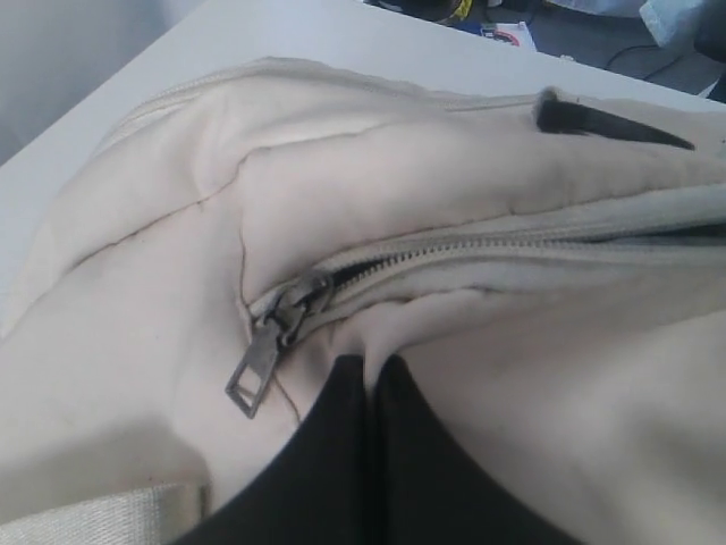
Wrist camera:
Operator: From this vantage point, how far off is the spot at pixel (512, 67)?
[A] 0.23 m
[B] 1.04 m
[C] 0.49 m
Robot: [C]
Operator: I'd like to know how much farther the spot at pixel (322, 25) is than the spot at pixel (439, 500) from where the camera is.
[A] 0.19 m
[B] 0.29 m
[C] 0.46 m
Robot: [C]
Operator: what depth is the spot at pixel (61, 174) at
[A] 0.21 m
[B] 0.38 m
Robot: [B]
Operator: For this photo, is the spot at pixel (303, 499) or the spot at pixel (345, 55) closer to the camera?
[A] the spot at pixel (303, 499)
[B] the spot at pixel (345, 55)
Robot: [A]
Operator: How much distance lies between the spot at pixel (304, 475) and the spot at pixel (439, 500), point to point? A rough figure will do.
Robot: 0.02 m
